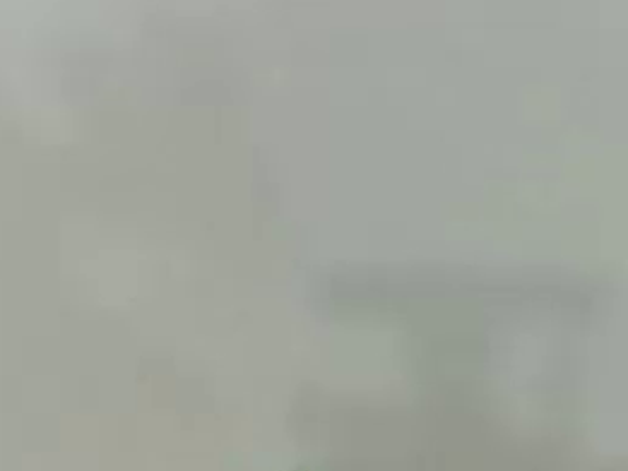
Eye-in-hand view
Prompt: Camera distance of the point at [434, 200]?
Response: 25.6 cm

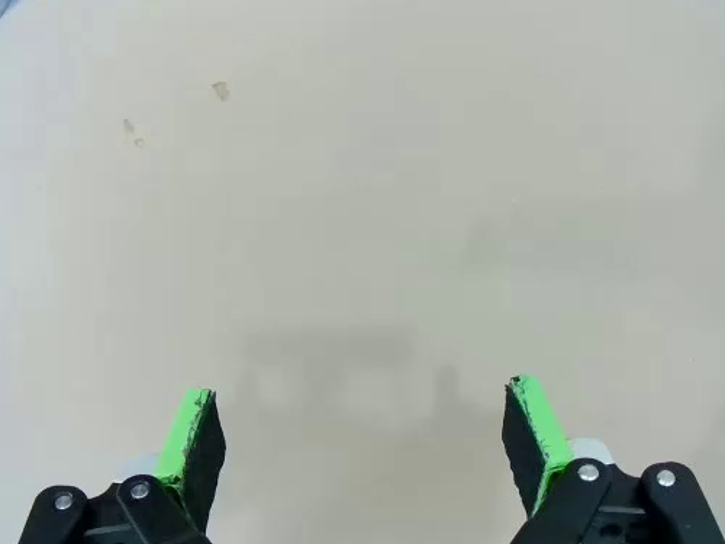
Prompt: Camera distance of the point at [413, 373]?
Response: 24.6 cm

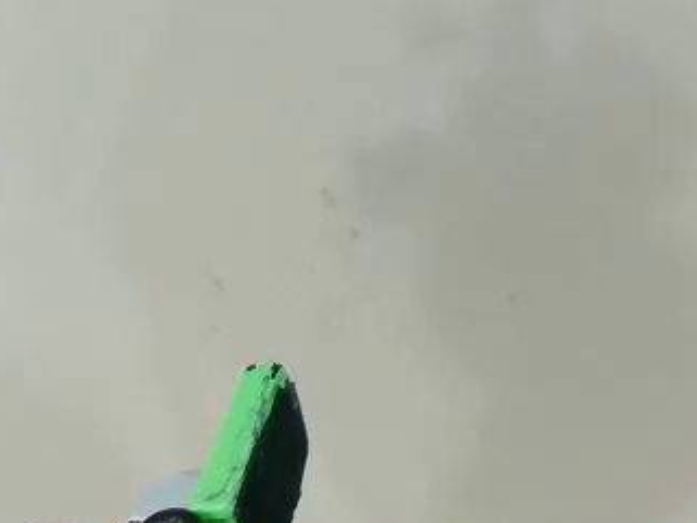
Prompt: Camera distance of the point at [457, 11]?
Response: 37.7 cm

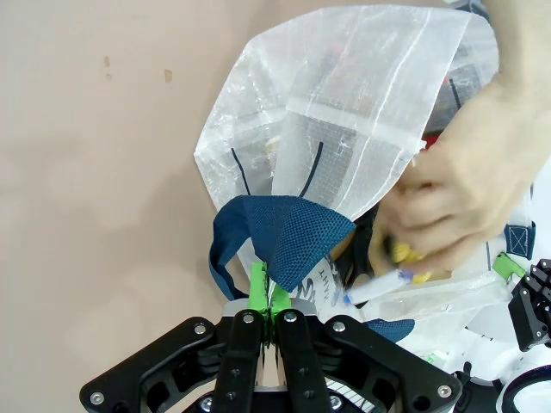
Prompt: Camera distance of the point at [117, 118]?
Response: 23.9 cm

